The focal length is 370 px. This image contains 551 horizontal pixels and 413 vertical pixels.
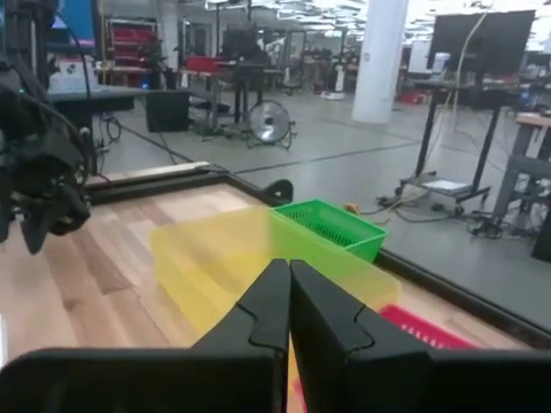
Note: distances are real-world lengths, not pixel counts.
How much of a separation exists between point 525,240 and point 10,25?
307.0cm

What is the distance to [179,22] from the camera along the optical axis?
410.8cm

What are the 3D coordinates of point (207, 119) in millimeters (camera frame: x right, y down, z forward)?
(-876, -1100, 4701)

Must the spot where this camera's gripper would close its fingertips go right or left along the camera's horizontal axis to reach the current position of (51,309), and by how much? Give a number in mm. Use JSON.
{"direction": "left", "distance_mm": 262}

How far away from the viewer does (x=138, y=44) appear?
4097mm

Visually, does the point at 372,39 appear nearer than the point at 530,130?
No

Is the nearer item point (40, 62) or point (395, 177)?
point (40, 62)

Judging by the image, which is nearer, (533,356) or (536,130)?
(533,356)

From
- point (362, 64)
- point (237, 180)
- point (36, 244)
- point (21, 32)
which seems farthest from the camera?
point (362, 64)

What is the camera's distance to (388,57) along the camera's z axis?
4.28 metres

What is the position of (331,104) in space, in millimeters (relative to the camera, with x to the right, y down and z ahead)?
(724, -1339, 4980)

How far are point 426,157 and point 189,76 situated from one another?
2.85m

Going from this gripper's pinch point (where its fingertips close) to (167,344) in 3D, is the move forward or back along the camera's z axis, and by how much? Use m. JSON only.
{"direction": "forward", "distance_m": 0.268}

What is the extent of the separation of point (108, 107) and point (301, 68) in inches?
150.49

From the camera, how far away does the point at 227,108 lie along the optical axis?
464.7 cm

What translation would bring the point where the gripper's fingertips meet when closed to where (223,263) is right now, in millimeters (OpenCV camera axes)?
(-80, 62, 423)

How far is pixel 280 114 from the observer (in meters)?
4.38

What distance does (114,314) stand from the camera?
1.347ft

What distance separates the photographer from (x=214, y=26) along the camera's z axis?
4260 millimetres

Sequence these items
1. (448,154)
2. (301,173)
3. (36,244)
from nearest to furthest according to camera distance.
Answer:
(36,244) → (301,173) → (448,154)

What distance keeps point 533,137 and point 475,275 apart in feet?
3.66

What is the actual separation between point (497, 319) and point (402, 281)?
118mm

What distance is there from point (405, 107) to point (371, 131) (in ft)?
2.34

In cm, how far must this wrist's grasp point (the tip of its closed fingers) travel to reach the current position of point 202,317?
29.8

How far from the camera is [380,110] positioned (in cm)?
453.2

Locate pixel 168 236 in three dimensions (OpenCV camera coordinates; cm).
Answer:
(-14.1, 4.0, 47.9)

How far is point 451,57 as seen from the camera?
8.770ft
